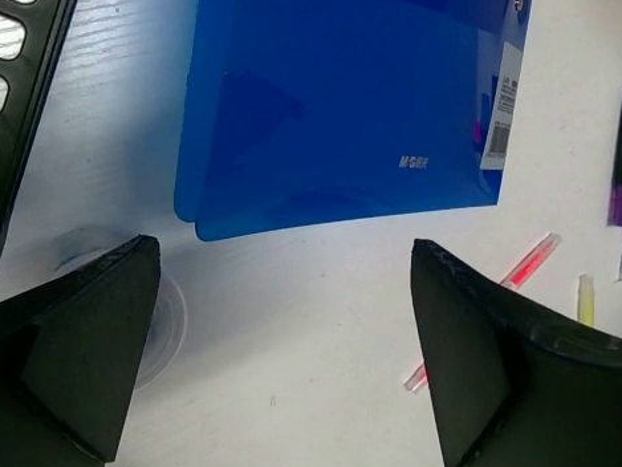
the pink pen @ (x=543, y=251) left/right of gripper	right
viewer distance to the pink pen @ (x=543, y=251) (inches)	14.6
